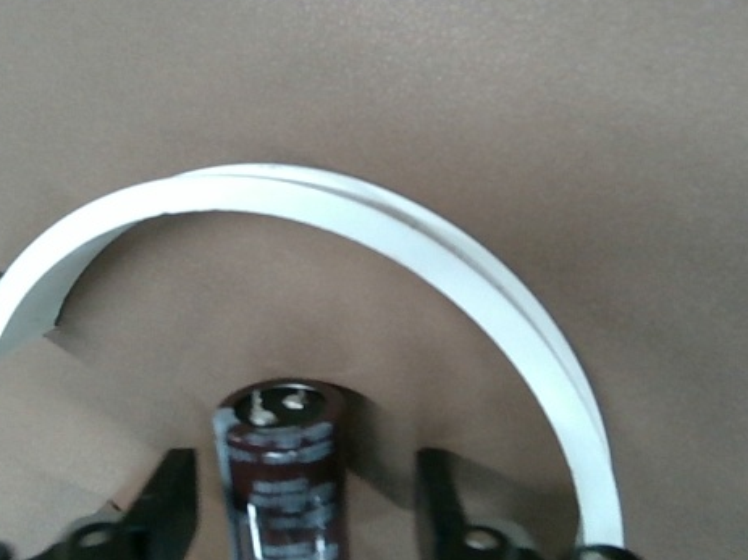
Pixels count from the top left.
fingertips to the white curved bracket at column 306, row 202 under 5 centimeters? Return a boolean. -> False
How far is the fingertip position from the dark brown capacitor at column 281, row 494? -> Approx. 1.3 inches.
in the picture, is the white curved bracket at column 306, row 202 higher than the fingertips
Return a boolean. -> True.
